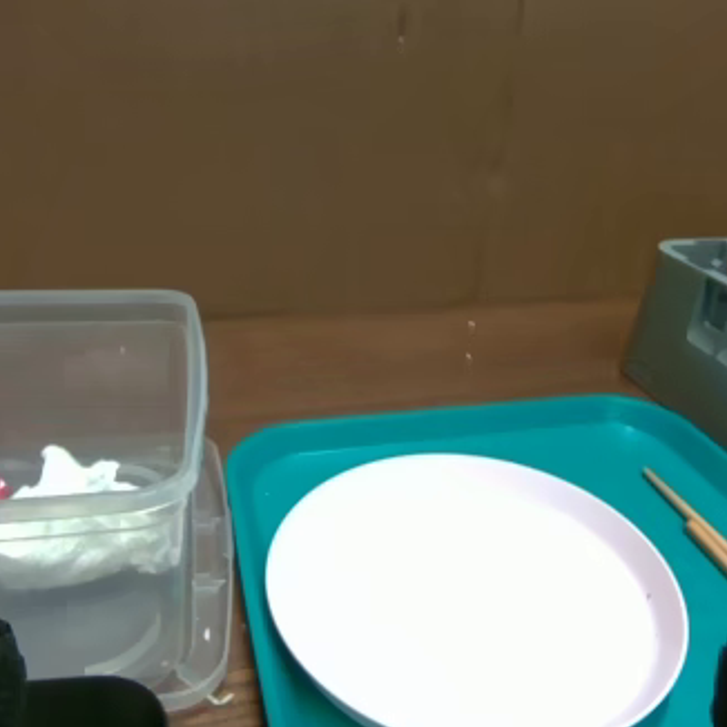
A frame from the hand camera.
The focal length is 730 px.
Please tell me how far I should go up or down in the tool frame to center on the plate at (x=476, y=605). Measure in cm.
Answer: Move the gripper 15.7cm down.
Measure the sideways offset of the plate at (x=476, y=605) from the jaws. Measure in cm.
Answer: I'd say 4.8cm right.
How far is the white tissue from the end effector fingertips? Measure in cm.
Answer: The white tissue is 16.7cm away.
